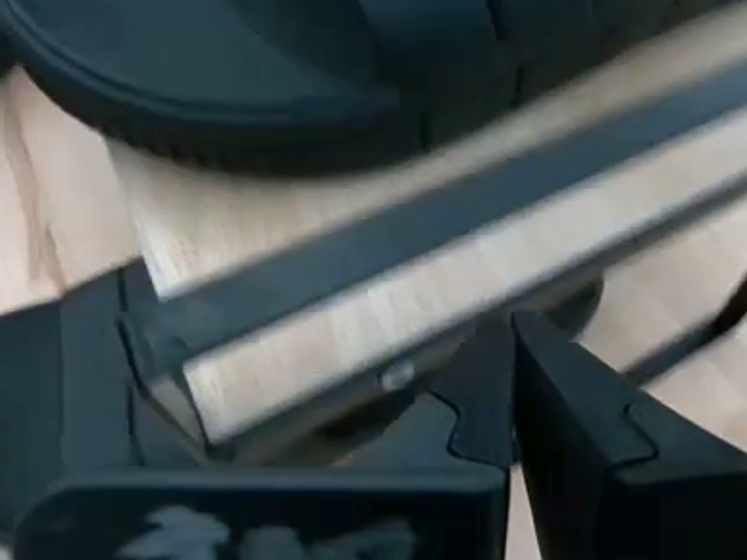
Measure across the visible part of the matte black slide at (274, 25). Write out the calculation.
Actual size ≈ 14.4 cm
Opposite edges: (8, 25), (659, 25)
Size in pixels = 659 − 8 = 651 px
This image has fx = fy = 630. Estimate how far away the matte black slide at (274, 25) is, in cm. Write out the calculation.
Distance from the camera = focal length × actual size / size in pixels = 630 × 14.4 / 651 = 13.9 cm
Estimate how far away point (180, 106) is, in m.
0.117
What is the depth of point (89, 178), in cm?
32.0
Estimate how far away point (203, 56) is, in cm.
12.5
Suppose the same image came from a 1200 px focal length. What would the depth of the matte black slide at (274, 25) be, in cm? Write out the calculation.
Distance from the camera = focal length × actual size / size in pixels = 1200 × 14.4 / 651 = 26.5 cm
